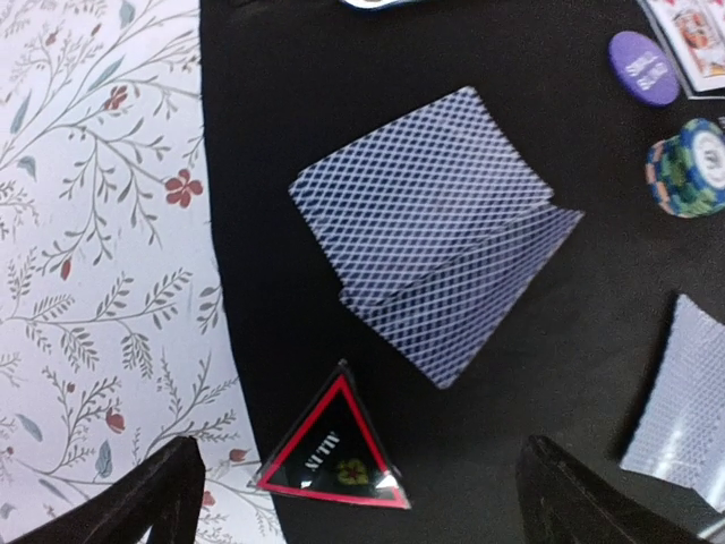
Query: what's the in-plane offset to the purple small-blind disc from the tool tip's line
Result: right by 151 mm, then up by 120 mm
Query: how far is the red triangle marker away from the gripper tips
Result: 48 mm
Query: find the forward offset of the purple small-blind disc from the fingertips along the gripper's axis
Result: 119 mm
